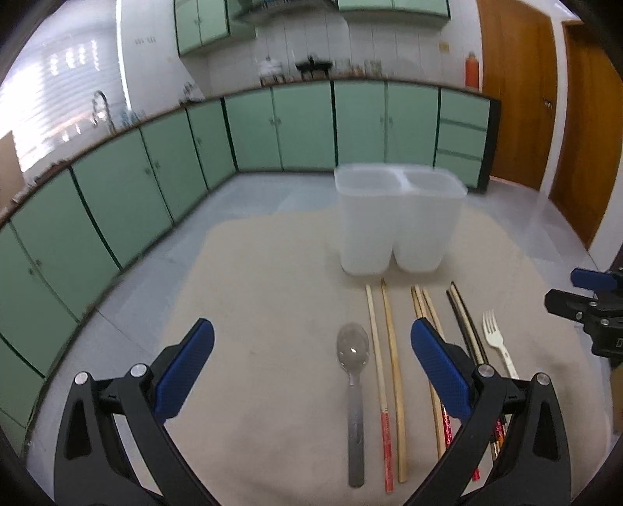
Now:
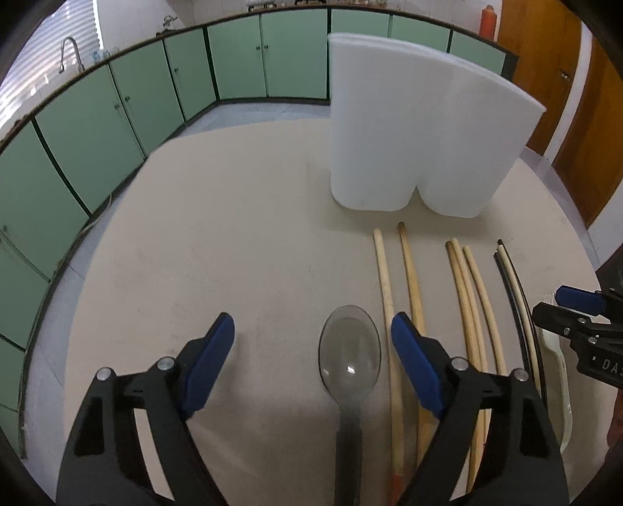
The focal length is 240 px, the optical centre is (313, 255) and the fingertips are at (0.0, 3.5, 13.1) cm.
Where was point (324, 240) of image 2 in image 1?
[338, 294]
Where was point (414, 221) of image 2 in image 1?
[391, 278]
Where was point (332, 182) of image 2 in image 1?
[342, 260]
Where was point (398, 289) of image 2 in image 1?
[380, 316]
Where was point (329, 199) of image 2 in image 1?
[340, 270]
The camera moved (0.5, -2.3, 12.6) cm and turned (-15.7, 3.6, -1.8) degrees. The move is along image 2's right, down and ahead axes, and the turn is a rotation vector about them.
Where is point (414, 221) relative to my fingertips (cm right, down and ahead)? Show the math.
Same point in image 1: (391, 278)
Lens distortion: small
Without the rotation = (391, 278) rotated by (15.7, -3.6, 1.8) degrees = (376, 214)
Disparity in x = 376 − 414 = -38 px
Pixels from centre = 376 − 313 = 63 px
Depth = (focal length × move right − pixels from centre × move ahead) ÷ disparity = (240 × 0.5 − 63 × 12.6) ÷ (-38) = (120 − 793.8) ÷ (-38) = -673.8 ÷ (-38) = 17.7 cm
Right of the camera ≈ 8.0 cm
Down from the camera ≈ -2.7 cm
From the fingertips = (right, down, depth) − fingertips = (8.0, -2.7, 17.7) − (0.0, 3.5, 13.1) = (8.0, -6.2, 4.6) cm
Between the fingers? no
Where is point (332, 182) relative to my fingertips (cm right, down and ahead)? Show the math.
Same point in image 1: (342, 260)
Lens distortion: too large to triangulate
Estimated depth ≈ 17.1 cm
Right of the camera ≈ 1.4 cm
Down from the camera ≈ -5.4 cm
From the fingertips = (right, down, depth) − fingertips = (1.4, -5.4, 17.1) − (0.0, 3.5, 13.1) = (1.4, -8.9, 4.0) cm
Between the fingers? no
